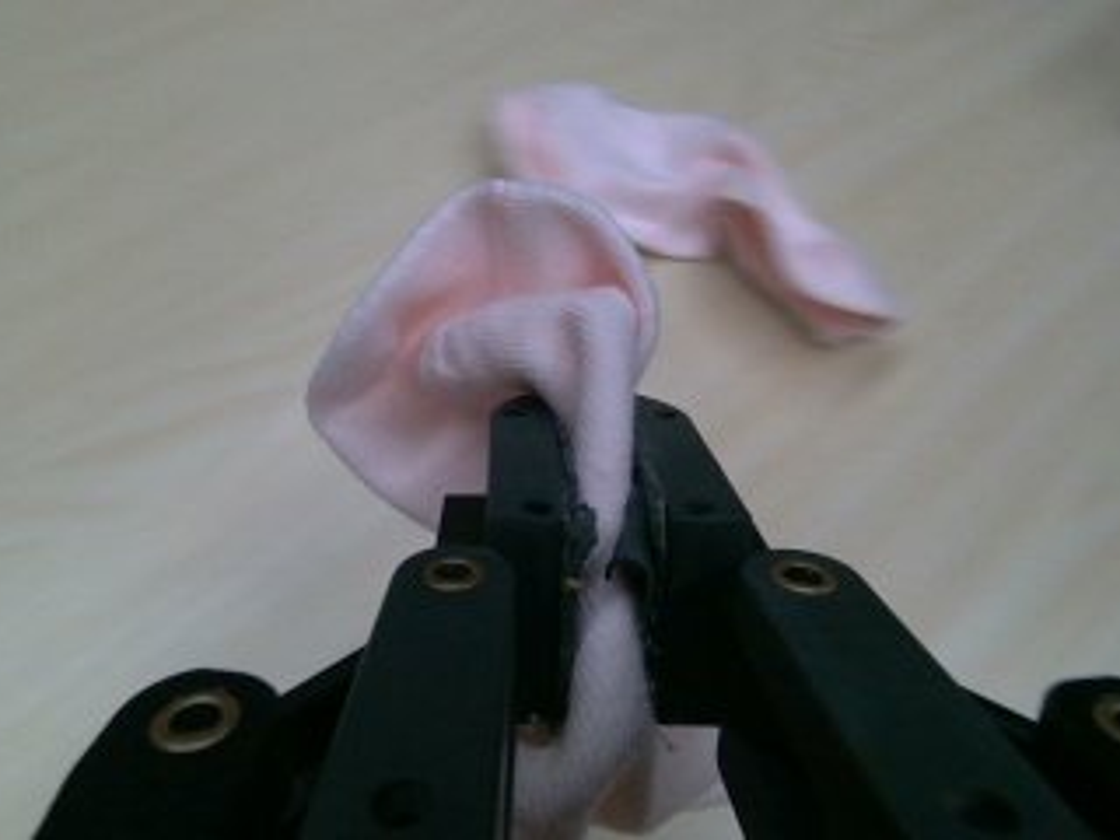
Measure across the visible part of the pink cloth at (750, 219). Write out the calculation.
Real size ≈ 14.6 cm
Edges: (515, 94), (886, 291)
Size in the image = √((886 - 515)² + (291 - 94)²) = 420 px
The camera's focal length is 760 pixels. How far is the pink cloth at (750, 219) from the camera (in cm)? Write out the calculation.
Depth = focal length · real size / size in the image = 760 · 14.6 / 420 = 26.4 cm
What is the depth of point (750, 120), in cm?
30.3
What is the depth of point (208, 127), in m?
0.283
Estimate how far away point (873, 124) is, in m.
0.307
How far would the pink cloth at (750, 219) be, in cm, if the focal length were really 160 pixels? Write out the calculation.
Depth = focal length · real size / size in the image = 160 · 14.6 / 420 = 5.6 cm
